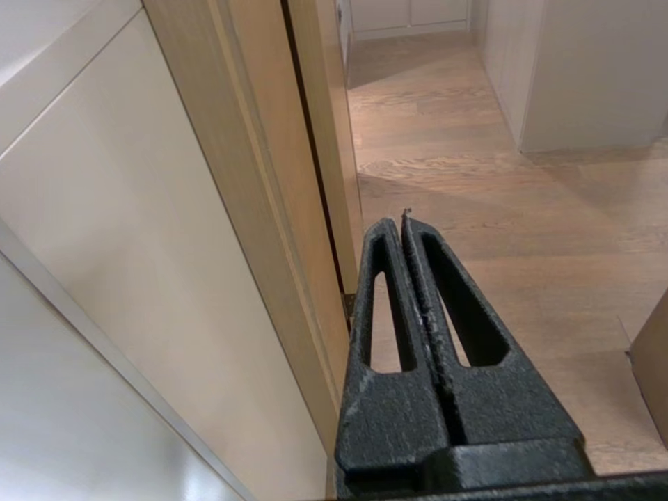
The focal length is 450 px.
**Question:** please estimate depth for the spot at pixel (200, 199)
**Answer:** around 35.7 centimetres

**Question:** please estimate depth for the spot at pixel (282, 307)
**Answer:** around 50.0 centimetres

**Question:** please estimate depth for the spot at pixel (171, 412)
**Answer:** around 32.1 centimetres

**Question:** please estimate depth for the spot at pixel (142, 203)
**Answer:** around 28.2 centimetres

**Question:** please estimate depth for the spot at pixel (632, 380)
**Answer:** around 102.3 centimetres

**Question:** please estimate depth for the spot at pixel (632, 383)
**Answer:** around 102.0 centimetres

